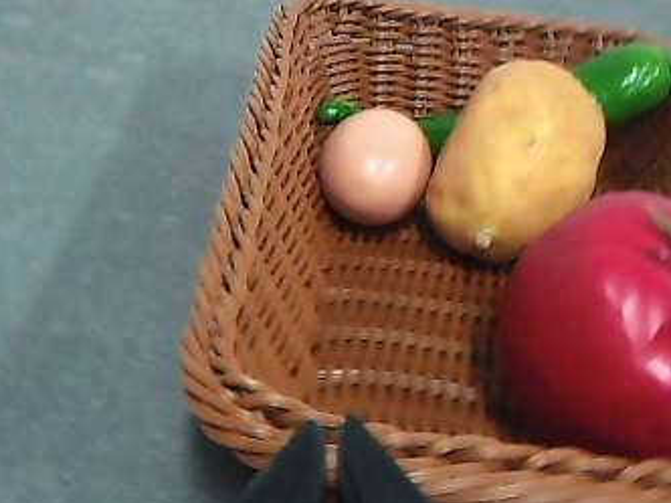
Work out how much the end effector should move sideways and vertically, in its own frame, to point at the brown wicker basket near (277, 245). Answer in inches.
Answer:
0.7 to the left and 1.4 down
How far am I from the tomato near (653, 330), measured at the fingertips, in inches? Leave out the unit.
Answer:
5.3
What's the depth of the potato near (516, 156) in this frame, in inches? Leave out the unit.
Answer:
12.5
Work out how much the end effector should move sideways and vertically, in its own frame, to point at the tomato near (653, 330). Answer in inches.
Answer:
3.1 to the right and 1.4 down
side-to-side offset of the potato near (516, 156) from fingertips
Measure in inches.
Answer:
2.5 to the right
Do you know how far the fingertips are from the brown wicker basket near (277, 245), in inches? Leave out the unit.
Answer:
6.5
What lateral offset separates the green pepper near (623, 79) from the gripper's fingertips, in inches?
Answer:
5.0 to the right
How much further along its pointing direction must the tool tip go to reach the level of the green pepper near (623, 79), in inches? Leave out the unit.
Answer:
11.6
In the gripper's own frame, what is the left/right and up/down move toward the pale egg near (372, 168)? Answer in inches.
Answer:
0.5 to the right and 1.1 down
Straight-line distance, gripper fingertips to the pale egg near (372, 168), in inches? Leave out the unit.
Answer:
8.8
